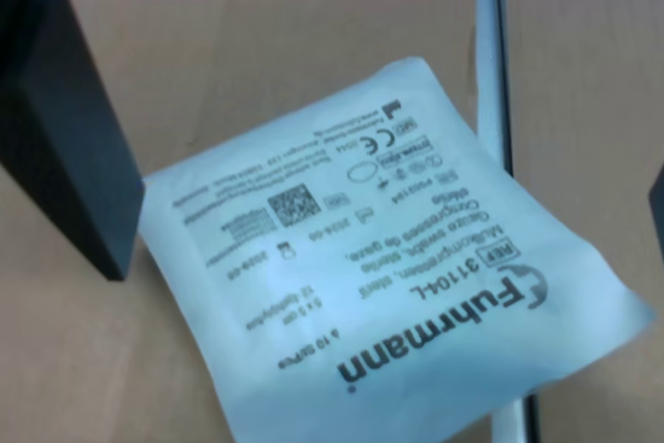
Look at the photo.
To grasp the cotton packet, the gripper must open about 7 centimeters.
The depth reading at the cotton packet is 13 centimeters.
